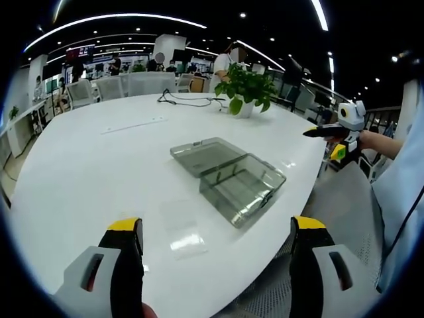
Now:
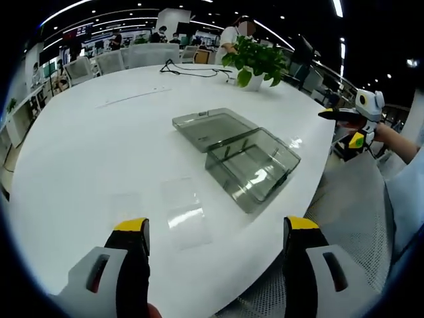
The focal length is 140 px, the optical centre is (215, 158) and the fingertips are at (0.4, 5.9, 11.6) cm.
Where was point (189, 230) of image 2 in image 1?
[185, 243]
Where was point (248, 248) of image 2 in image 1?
[239, 258]
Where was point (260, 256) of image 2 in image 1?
[251, 265]
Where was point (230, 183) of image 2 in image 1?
[221, 203]
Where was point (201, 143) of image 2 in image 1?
[195, 170]
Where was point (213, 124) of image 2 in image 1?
[206, 152]
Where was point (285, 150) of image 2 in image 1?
[271, 172]
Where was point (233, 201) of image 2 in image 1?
[224, 219]
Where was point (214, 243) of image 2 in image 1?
[208, 254]
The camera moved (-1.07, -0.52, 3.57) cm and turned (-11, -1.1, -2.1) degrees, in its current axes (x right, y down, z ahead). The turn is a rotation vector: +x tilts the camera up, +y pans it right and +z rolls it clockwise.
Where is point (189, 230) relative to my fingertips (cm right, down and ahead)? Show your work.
Match in image 1: (185, 243)
Lens distortion: too large to triangulate
Depth ~ 16.5 cm
Right of the camera ~ -3.5 cm
Down from the camera ~ 9.6 cm
From the fingertips = (right, down, depth) - fingertips = (-3.5, 9.6, 16.5) - (0.4, 5.9, 11.6) = (-3.9, 3.7, 4.9) cm
Between the fingers? no
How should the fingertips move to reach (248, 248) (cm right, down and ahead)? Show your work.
Match in image 1: (239, 258)
Lens distortion: too large to triangulate
Depth ~ 16.1 cm
Right of the camera ~ 4.6 cm
Down from the camera ~ 12.4 cm
From the fingertips = (right, down, depth) - fingertips = (4.6, 12.4, 16.1) - (0.4, 5.9, 11.6) = (4.2, 6.5, 4.5) cm
Between the fingers? no
